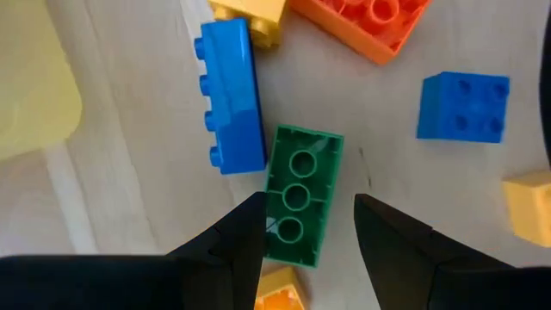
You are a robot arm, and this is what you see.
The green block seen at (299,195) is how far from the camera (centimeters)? 13.2cm
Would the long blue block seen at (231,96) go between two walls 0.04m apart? yes
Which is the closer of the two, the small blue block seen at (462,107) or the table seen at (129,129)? the small blue block
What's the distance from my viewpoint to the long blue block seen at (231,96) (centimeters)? 11.8cm
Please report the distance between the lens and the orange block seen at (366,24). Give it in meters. 0.129m
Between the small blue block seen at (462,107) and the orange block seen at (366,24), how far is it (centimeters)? 6.0cm
